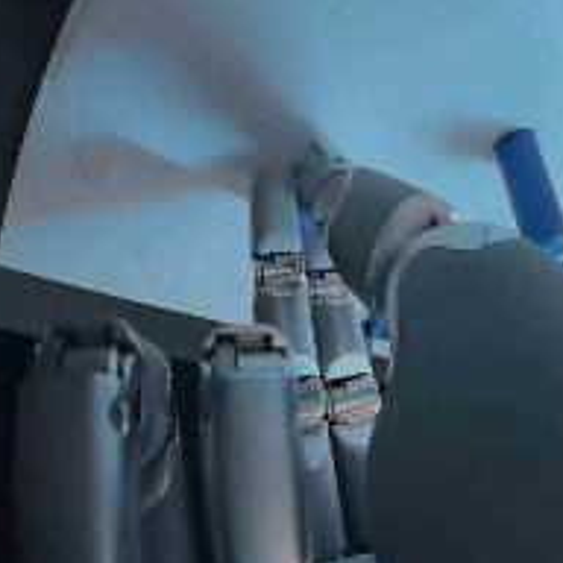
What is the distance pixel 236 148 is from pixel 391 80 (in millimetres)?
52

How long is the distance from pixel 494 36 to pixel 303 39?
0.06 metres

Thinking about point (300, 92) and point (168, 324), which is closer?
point (300, 92)

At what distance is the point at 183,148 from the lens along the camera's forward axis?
128 millimetres

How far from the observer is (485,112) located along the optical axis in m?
0.12

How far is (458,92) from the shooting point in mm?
113

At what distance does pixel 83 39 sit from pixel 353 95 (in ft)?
0.25

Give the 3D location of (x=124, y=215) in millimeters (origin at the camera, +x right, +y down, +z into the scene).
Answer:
(-64, -21, 160)

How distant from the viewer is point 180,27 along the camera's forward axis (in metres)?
0.10

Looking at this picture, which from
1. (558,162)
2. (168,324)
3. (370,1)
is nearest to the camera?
(370,1)

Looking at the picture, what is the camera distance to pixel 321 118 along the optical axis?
0.401 feet

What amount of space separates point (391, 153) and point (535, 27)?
2.35 inches

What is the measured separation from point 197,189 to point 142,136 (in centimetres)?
3.2

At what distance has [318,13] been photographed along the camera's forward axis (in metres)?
0.10

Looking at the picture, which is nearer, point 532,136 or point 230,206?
point 532,136

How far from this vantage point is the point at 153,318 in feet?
0.77

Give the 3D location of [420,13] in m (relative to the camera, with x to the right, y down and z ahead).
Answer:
(0.034, -0.060, 0.095)

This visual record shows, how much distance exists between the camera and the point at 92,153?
0.13m

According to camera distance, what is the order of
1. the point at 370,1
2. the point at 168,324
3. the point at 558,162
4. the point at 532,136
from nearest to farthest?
the point at 370,1
the point at 532,136
the point at 558,162
the point at 168,324

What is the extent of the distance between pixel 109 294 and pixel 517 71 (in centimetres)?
20.3

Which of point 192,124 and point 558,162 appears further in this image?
point 558,162

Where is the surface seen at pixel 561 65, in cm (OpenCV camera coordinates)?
(8.8, -6.1, 10.1)

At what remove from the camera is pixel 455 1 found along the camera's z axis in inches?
3.59
